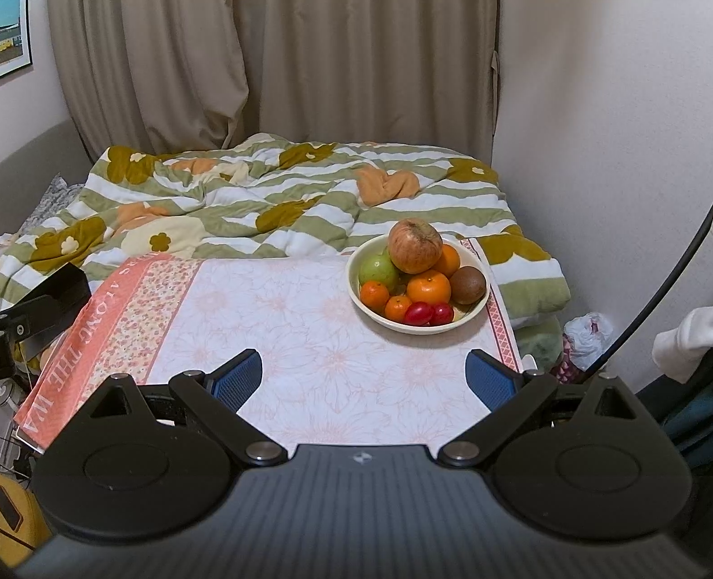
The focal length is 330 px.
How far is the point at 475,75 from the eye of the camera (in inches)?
47.89

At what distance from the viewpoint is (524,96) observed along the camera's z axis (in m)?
0.986

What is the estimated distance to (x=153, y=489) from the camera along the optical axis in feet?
0.137

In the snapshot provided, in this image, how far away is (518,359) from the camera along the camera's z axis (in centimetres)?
37.0

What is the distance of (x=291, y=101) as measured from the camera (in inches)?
53.53

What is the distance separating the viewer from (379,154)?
1286mm

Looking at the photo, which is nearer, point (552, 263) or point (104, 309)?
point (104, 309)

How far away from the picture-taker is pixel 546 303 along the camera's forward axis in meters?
0.622

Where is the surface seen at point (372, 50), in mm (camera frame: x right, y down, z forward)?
(65, -1011, 1173)

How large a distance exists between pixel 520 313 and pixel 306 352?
0.455m

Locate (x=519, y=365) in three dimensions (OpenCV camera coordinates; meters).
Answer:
(0.193, 0.092, 0.364)

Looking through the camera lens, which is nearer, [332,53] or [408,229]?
[408,229]

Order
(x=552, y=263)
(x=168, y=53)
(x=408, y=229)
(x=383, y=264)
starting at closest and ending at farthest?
(x=408, y=229)
(x=383, y=264)
(x=552, y=263)
(x=168, y=53)

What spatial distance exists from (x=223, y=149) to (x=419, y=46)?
3.370 feet

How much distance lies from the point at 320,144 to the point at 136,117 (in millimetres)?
963

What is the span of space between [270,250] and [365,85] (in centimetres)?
98.7

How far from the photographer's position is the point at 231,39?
1028 mm

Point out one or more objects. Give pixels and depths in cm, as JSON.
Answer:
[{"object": "brown kiwi", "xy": [468, 285], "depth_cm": 41.9}, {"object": "green fruit", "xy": [378, 272], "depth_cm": 44.1}, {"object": "big apple", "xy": [415, 246], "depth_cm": 39.8}, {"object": "bed", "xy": [221, 199], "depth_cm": 103.4}, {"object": "worktop", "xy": [312, 334], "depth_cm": 42.9}]
